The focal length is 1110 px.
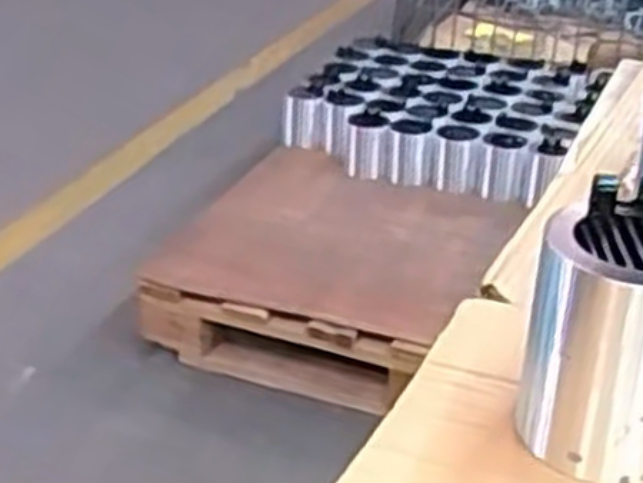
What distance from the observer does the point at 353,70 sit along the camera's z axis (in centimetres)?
264.2

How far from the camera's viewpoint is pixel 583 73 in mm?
2563

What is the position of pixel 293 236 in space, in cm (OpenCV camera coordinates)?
(-5.2, -0.9, 209.3)

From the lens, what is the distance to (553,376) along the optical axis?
524 millimetres

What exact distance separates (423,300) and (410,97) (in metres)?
0.735

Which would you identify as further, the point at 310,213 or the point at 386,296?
the point at 310,213

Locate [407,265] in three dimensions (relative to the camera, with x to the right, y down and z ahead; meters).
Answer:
(0.157, 0.043, 2.016)

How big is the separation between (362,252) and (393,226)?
9.8 centimetres

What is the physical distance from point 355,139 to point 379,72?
1.014 ft

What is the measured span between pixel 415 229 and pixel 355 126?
35.0 cm

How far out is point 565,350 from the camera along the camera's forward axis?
0.514 metres

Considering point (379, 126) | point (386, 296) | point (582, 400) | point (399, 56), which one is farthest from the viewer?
point (399, 56)

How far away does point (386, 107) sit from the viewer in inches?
94.38

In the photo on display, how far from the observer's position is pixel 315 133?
2.462 m

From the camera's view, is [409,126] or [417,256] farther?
[409,126]

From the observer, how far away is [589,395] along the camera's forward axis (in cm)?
51.3

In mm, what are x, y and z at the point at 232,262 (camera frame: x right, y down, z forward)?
(-159, 37, 1987)

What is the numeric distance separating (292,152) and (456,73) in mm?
477

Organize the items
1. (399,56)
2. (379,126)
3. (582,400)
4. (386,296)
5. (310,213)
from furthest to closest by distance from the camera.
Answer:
1. (399,56)
2. (379,126)
3. (310,213)
4. (386,296)
5. (582,400)

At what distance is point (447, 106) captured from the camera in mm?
2405

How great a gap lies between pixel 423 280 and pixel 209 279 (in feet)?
1.229

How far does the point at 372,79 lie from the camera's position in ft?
8.534
